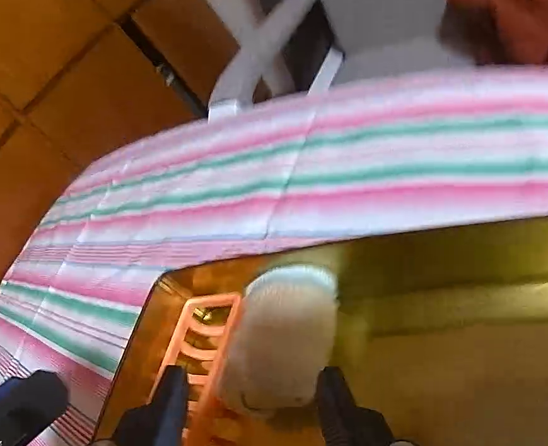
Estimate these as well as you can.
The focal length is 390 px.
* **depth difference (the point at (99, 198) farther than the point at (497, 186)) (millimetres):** 332
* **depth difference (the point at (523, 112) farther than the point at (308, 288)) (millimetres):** 41
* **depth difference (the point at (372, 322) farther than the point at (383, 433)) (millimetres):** 118
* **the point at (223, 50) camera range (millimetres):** 1249
